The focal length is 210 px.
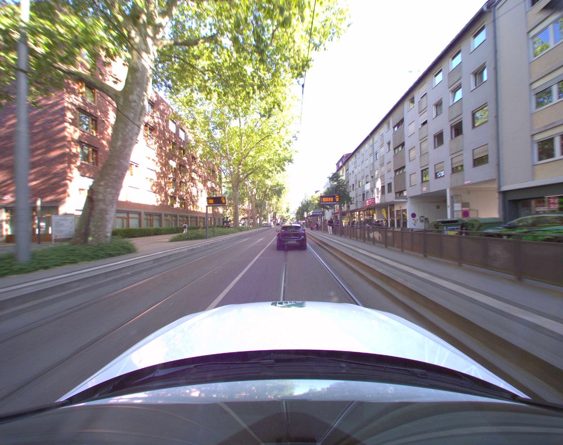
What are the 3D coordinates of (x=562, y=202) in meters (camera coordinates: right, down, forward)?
(14.30, -0.93, 10.86)

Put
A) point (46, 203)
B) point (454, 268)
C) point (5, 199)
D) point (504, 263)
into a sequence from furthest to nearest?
point (46, 203)
point (5, 199)
point (454, 268)
point (504, 263)

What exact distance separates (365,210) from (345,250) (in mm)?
31846

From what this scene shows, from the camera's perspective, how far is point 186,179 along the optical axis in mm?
39643

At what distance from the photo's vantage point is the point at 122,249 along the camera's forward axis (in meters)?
8.76

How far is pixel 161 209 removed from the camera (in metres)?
31.8

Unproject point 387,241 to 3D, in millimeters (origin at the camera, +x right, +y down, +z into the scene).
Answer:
(4760, 923, 9862)

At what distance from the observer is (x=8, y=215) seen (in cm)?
1830

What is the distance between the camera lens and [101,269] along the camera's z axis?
5915 mm

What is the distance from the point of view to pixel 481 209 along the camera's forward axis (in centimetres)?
1763

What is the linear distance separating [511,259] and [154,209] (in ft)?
114

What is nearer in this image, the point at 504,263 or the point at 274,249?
the point at 504,263

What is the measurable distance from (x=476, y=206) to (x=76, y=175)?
3489cm

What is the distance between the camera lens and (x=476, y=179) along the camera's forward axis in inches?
599

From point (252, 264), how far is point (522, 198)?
16.2 m

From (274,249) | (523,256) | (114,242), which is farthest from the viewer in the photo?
(274,249)

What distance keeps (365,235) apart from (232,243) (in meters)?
9.86

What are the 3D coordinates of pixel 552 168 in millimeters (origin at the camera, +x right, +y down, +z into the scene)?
(13640, -2649, 10761)

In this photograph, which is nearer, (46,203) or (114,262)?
(114,262)

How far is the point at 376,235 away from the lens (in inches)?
434

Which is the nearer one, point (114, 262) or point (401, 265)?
point (401, 265)

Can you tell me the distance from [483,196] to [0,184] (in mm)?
43671

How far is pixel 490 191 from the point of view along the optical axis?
1758 centimetres
